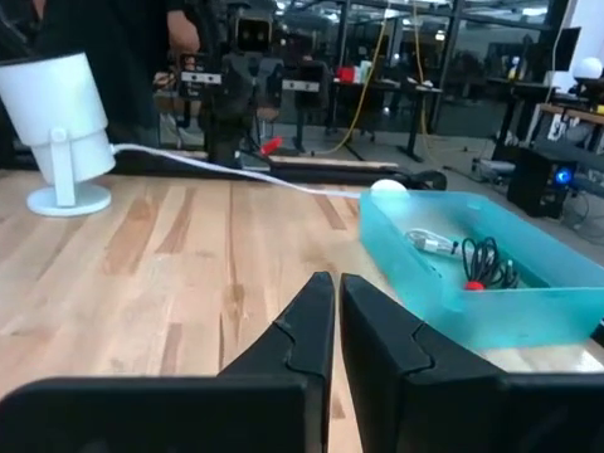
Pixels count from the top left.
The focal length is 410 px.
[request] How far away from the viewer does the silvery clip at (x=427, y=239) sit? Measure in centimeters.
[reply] 53.6 centimeters
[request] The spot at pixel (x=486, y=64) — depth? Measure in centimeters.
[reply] 454.6 centimeters
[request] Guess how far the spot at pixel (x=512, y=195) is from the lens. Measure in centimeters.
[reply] 358.1 centimeters
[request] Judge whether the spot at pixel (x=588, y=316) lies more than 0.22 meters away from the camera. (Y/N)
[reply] Y
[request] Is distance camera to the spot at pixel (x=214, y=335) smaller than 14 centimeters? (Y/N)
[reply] N
